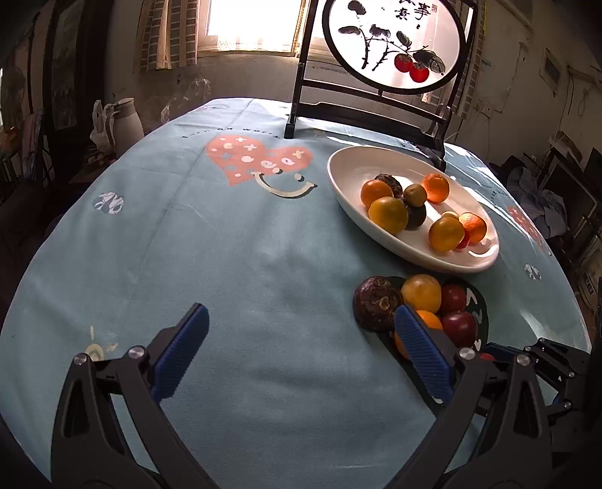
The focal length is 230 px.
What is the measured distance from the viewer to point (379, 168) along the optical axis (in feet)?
1.118

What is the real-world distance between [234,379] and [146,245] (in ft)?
0.450

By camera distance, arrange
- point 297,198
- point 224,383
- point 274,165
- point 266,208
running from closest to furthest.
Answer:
point 224,383
point 266,208
point 297,198
point 274,165

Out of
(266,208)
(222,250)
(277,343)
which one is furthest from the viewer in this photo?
(266,208)

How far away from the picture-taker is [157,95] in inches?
33.81

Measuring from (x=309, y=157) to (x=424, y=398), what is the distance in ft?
1.070

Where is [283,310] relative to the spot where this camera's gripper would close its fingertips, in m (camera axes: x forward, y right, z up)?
(0.032, -0.012, -0.017)

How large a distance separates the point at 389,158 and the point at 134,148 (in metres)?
0.419

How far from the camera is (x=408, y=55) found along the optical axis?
1.044ft

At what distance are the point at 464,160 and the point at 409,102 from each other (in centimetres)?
57.7

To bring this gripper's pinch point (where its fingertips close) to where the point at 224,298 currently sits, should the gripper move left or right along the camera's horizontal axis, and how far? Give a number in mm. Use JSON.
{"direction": "left", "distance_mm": 56}

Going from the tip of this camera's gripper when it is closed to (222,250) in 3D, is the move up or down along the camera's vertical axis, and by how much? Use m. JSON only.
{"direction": "up", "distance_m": 0.025}

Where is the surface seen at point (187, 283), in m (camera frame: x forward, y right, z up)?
(0.161, -0.087, -0.035)

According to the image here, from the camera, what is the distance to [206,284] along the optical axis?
16.4 centimetres

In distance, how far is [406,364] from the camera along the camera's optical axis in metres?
0.143

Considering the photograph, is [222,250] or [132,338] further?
[222,250]

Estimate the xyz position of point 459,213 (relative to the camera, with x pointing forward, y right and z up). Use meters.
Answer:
(0.297, 0.246, 0.039)

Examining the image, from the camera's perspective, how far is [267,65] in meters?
0.817

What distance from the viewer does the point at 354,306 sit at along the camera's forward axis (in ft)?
0.536

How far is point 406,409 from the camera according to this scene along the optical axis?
0.116 m

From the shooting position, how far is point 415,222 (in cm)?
23.5

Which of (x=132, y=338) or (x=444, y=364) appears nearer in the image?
(x=444, y=364)

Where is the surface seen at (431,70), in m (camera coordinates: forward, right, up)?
(0.323, 0.268, 0.345)

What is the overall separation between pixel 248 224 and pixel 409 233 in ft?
0.572

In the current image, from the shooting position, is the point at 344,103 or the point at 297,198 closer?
the point at 297,198

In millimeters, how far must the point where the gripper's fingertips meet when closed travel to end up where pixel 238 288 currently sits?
61

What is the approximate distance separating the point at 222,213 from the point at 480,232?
30.2 cm
